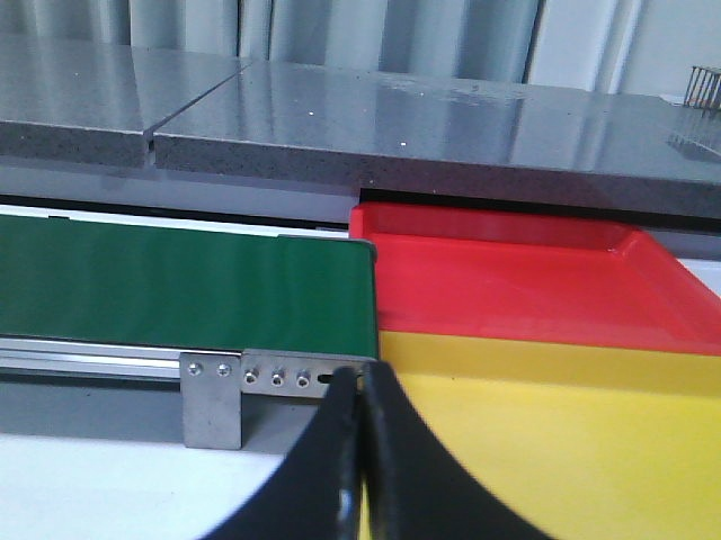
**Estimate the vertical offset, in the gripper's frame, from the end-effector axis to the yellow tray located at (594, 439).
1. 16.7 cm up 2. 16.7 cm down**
2. 16.7 cm down

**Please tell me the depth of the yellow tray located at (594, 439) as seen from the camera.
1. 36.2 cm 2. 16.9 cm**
1. 36.2 cm

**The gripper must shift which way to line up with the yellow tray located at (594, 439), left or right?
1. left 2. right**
2. right

